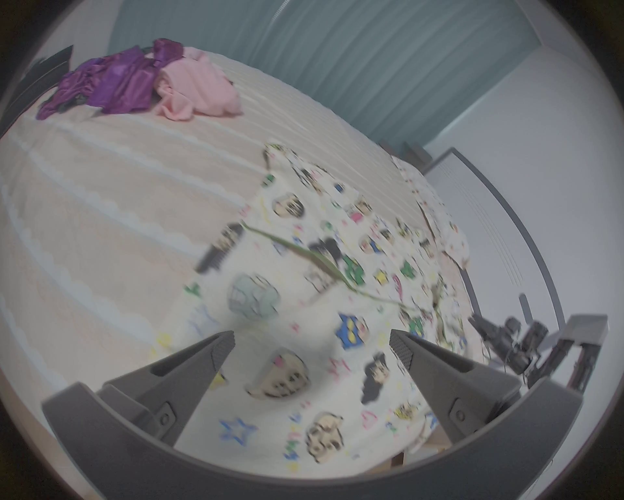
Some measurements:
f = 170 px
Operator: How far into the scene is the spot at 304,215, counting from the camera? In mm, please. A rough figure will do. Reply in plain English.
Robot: Approximately 216 mm.
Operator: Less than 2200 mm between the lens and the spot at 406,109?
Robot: Yes.
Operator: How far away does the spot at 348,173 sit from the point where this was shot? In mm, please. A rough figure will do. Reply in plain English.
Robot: Its depth is about 405 mm.
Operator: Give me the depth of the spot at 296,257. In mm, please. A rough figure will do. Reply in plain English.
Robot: It's about 192 mm away.
